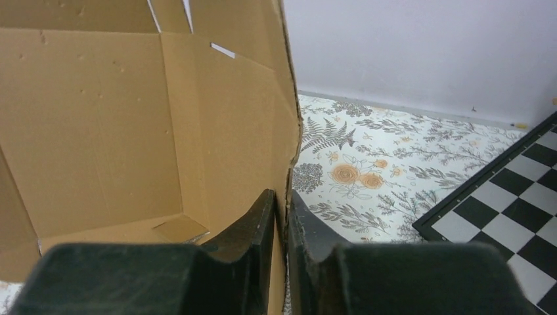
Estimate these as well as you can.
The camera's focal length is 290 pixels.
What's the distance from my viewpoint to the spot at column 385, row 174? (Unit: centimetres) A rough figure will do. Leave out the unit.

42

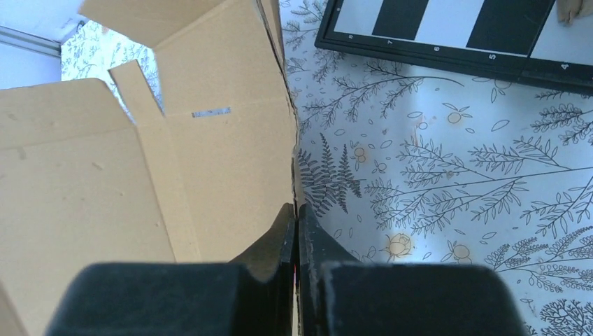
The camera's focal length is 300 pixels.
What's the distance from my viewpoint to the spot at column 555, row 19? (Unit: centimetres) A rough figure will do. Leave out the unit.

17

